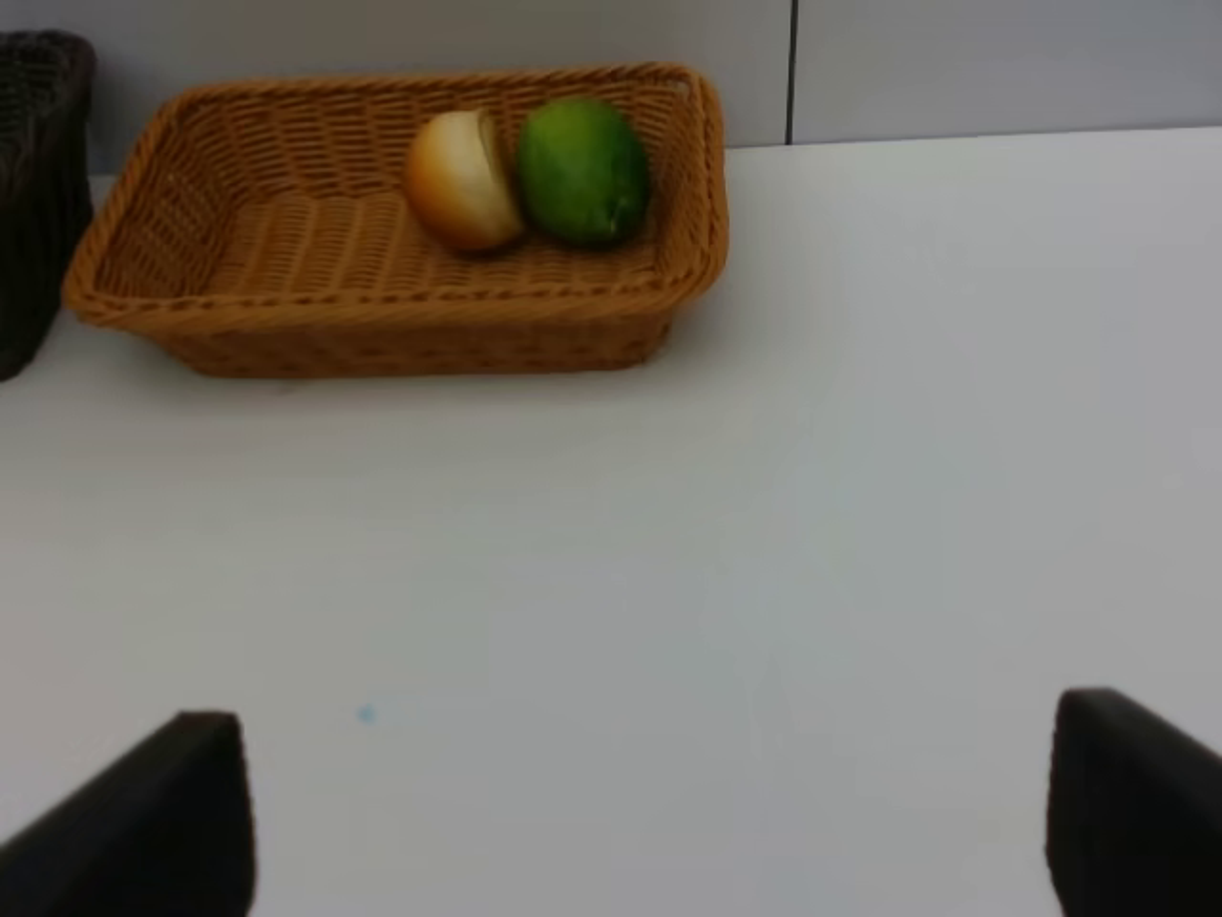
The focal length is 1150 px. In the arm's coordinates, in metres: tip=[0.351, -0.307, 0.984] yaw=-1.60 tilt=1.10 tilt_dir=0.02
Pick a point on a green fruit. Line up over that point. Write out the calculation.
Green fruit: pixel (583, 163)
Where the gripper would land: below the image
Error right in the image ≈ -0.032 m
Error up in the image ≈ 0.388 m
Image right, in the arm's axes = (cos(yaw), sin(yaw)) = (cos(-1.60), sin(-1.60)) = (-0.029, -1.000)
Image up, in the arm's axes = (-sin(yaw), cos(yaw)) = (1.000, -0.029)
Move = error right × image right + error up × image up = -0.032 × (-0.029, -1.000) + 0.388 × (1.000, -0.029) = (0.389, 0.021) m
Target = tip + move = (0.351, -0.307) + (0.389, 0.021) = (0.740, -0.286) m
Distance to move = √(0.389² + 0.021²) = 0.390 m
Lined up before moving (within 0.02 m)? 0.390 ≥ 0.02, so no
